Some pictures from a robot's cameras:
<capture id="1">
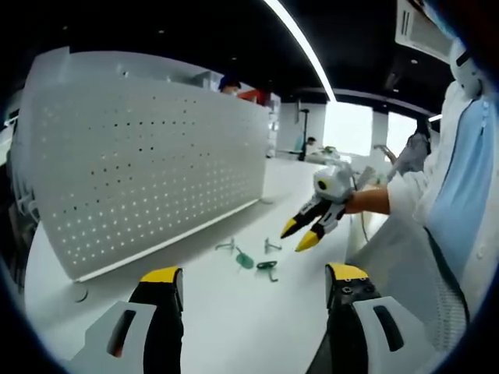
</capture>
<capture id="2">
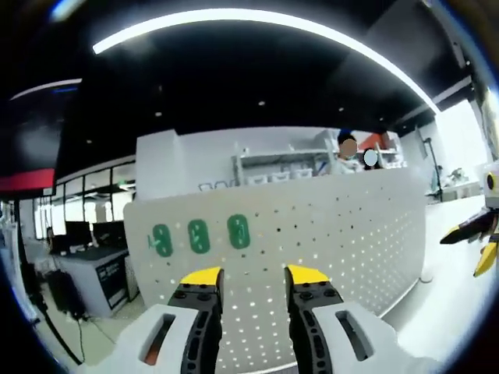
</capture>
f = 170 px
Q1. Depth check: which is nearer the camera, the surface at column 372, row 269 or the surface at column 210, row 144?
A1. the surface at column 372, row 269

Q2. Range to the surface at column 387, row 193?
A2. 257 mm

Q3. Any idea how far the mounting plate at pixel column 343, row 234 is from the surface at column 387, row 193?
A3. 149 mm

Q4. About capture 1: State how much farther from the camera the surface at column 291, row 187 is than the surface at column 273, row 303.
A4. 642 mm

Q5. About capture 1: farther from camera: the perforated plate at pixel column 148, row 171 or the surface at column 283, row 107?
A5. the surface at column 283, row 107

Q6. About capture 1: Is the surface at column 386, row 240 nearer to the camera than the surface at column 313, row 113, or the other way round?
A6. the surface at column 386, row 240

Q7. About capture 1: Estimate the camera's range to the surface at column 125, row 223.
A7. 255 mm

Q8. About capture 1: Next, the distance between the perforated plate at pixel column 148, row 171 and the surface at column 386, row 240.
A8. 490 mm

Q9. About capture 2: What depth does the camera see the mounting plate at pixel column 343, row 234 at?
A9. 228 mm

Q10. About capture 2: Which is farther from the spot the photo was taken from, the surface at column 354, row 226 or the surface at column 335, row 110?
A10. the surface at column 335, row 110

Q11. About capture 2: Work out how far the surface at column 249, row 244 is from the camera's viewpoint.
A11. 206 mm

